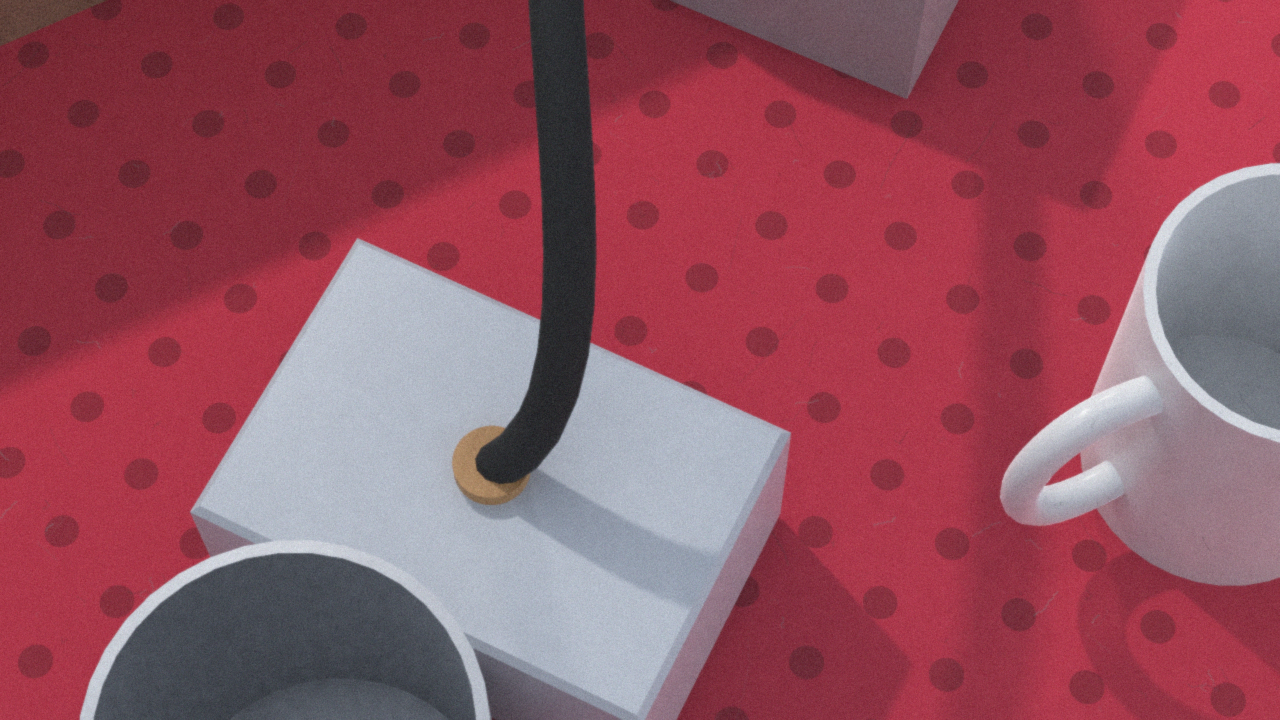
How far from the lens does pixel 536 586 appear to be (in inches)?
23.71

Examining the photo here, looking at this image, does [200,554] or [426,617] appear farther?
[200,554]

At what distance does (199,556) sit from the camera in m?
0.669

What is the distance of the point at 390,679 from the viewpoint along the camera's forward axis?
64.3 centimetres

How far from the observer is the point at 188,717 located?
62.1 centimetres

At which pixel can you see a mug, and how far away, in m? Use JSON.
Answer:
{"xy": [1176, 437], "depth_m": 0.604}

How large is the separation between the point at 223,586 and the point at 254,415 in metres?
0.061

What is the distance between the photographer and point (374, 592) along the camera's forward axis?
1.900 ft

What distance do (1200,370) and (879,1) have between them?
0.135 m

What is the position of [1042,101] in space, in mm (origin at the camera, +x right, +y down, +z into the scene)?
(117, -75, 727)

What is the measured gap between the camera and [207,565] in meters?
0.563

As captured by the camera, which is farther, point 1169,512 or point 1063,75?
point 1063,75

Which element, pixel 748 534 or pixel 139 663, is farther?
pixel 748 534

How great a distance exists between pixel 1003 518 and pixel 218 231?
235mm

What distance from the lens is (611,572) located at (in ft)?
1.980

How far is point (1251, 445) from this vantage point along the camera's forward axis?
23.00 inches

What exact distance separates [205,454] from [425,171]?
0.105 metres

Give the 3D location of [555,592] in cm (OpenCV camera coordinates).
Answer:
(-2.0, 5.6, 60.1)
